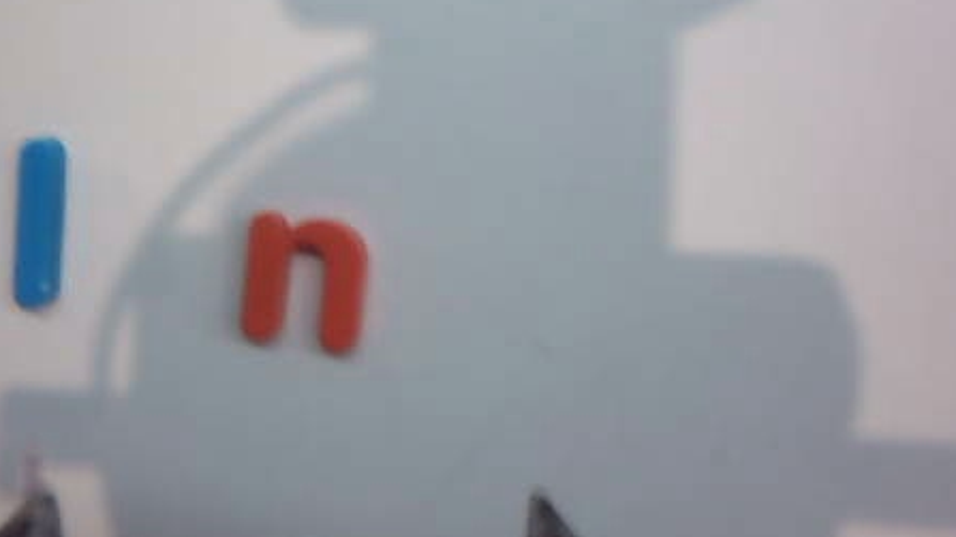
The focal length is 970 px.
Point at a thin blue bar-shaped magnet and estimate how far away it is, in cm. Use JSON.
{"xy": [41, 172], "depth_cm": 18.3}
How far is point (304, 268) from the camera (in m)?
0.179
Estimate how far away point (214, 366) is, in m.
0.181
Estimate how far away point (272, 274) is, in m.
0.177
